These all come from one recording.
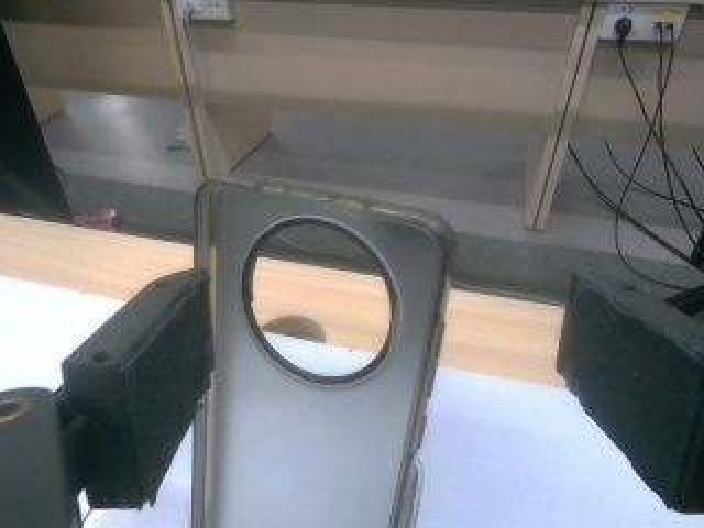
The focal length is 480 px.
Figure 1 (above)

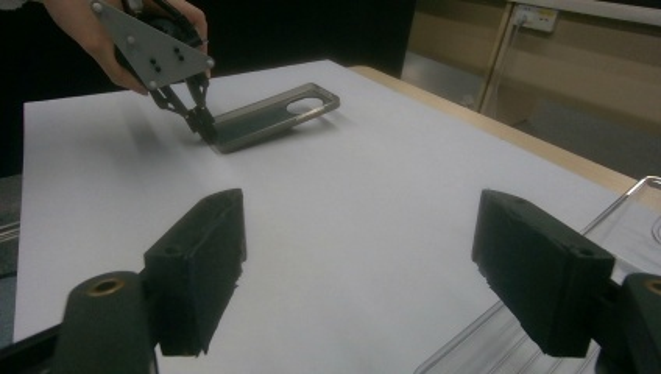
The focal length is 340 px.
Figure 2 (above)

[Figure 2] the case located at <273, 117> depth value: 43 centimetres.
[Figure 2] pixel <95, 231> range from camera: 28 centimetres.
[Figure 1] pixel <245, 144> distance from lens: 201 centimetres.
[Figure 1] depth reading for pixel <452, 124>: 148 centimetres.
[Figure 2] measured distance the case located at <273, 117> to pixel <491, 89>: 163 centimetres.
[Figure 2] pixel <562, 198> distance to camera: 34 centimetres.
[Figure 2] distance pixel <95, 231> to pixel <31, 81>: 69 centimetres.
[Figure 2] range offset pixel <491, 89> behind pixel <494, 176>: 135 centimetres.
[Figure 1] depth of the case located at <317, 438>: 16 centimetres.
